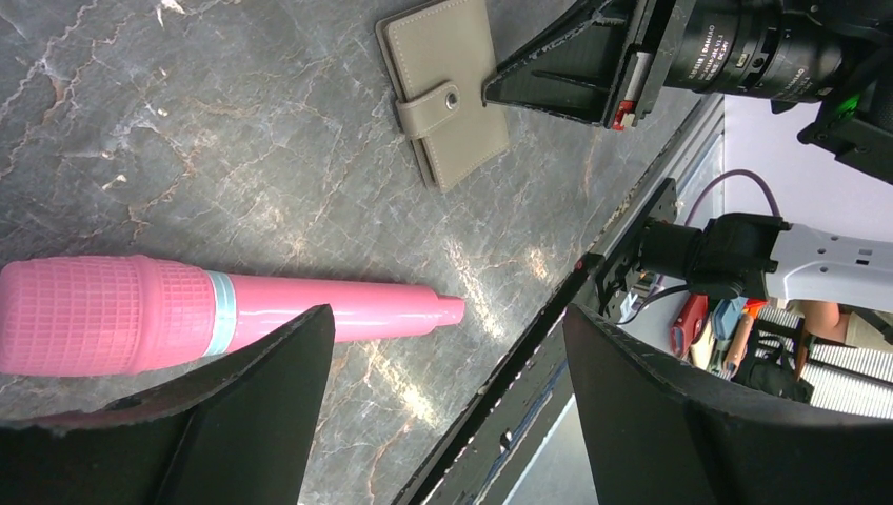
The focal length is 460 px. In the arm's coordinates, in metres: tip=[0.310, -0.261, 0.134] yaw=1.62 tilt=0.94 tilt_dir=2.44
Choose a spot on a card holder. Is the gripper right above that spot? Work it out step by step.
Card holder: at (435, 41)
Where the gripper would land: (283, 246)
Offset right in the image ≈ 0.092 m
Offset up in the image ≈ 0.109 m
Image right, in the arm's axes = (cos(yaw), sin(yaw)) = (cos(1.62), sin(1.62)) = (-0.049, 0.999)
Image up, in the arm's axes = (-sin(yaw), cos(yaw)) = (-0.999, -0.049)
Move = offset right × image right + offset up × image up = 0.092 × (-0.049, 0.999) + 0.109 × (-0.999, -0.049) = (-0.113, 0.087) m
Target = tip + move = (0.310, -0.261) + (-0.113, 0.087) = (0.197, -0.174) m
Length of the move = √((-0.113)² + 0.087²) = 0.143 m
Lined up (within 0.02 m)? 0.143 ≥ 0.02, so no
